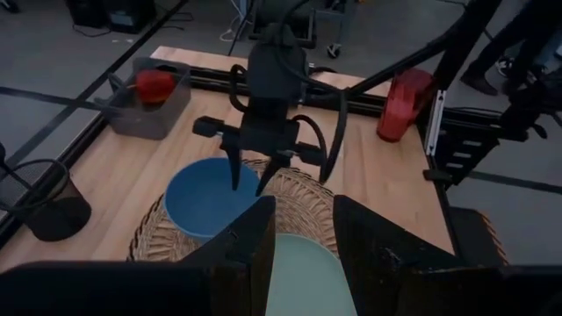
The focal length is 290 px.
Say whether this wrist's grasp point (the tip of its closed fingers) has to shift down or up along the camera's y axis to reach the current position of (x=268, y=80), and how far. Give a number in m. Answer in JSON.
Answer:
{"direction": "up", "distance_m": 0.107}

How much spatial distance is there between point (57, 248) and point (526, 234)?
2068 mm

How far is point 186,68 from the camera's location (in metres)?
0.682

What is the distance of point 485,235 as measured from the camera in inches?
55.09

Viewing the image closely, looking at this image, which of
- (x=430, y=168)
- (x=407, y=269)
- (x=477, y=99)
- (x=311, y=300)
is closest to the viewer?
(x=407, y=269)

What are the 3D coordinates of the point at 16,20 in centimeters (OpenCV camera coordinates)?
(-251.0, -132.0, 266.1)

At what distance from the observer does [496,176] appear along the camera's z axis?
1.859 meters

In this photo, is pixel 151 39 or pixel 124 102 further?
pixel 151 39

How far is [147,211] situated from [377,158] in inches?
19.11

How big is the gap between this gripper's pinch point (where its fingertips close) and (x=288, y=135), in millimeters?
289

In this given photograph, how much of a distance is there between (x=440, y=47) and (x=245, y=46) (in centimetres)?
248.2

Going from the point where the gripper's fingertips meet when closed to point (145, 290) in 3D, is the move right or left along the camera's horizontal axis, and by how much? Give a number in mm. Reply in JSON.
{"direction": "left", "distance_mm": 27}

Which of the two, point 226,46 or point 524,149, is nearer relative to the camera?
point 524,149

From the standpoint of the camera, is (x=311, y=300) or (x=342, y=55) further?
(x=342, y=55)

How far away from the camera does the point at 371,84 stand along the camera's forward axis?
68.1cm

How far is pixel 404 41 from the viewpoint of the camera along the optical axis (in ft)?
10.245

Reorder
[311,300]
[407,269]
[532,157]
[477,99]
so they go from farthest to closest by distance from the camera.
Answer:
[477,99], [532,157], [311,300], [407,269]

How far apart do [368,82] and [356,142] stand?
5.89 inches

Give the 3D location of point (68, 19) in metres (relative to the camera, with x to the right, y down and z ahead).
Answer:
(-2.123, -1.394, 2.779)

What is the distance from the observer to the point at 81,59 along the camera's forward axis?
2.356 m

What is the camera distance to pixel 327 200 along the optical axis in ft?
1.803

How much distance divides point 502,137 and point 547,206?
4.827 feet

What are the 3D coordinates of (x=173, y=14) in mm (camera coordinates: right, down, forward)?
(-1204, -1608, 3101)

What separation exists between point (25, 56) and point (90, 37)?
52.8 centimetres

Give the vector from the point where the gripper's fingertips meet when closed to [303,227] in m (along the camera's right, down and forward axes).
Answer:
(0.026, 0.100, 0.395)

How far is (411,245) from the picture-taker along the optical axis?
0.219 ft

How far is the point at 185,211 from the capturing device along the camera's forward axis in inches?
16.64
